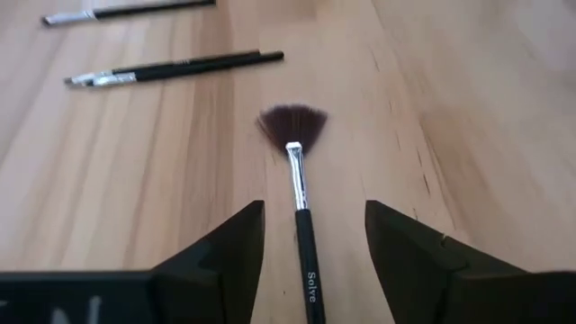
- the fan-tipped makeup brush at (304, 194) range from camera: 14.9 cm
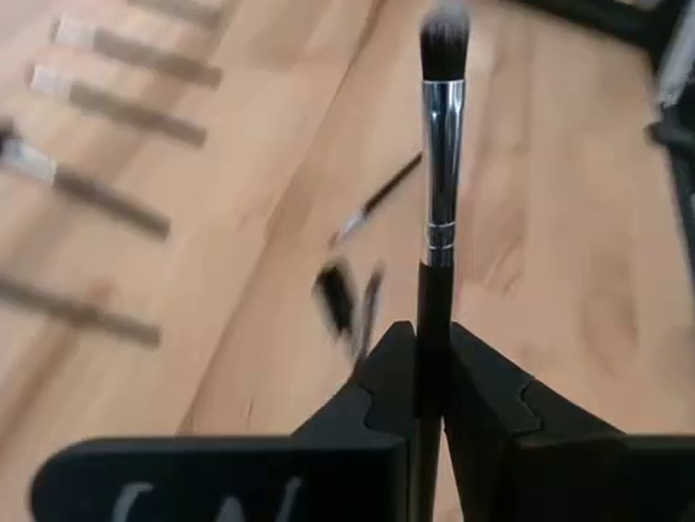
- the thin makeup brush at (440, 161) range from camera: 8.4 cm
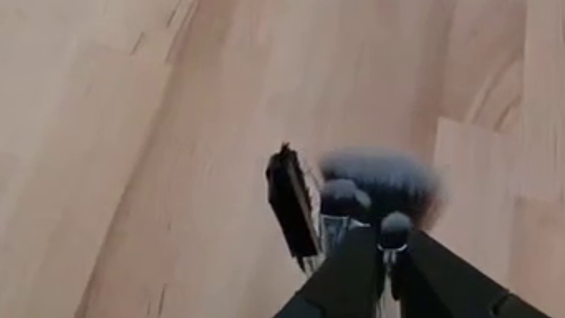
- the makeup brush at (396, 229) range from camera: 10.2 cm
